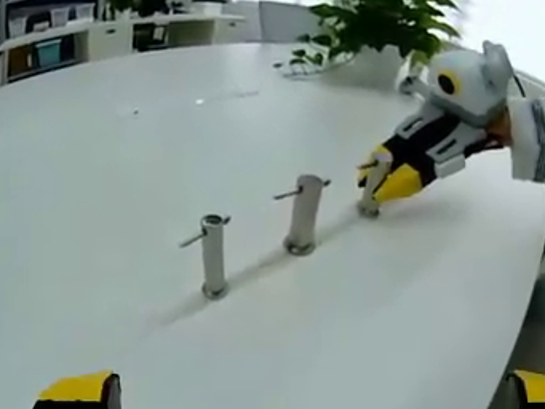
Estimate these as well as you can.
**Question:** How big is the depth gap between the surface at (192,42) and the surface at (320,152), in centimetres? Leave out the unit.
**Answer:** 279.9

**Question:** What's the as-the-crow-flies distance from the surface at (192,42) to the surface at (430,83), in centimetres? Leave out the unit.
**Answer:** 350.6

**Question:** Tell me the distance between the surface at (320,152) and the surface at (507,341). (in centimetres) Leave out the unit.
**Answer:** 32.4

**Question:** If you measured from the camera, would the surface at (406,250) or the surface at (497,350) be closer?
**Answer:** surface at (497,350)

**Question:** Need to know if the surface at (430,83) is further from the camera than the surface at (331,275).
**Answer:** yep

**Question:** distance from camera to the surface at (507,341), in centimetres? Leave out the unit.
**Answer:** 21.2

**Question:** Distance from the surface at (406,250) to the surface at (497,350), in centimetres? Leave out the unit.
**Answer:** 12.7

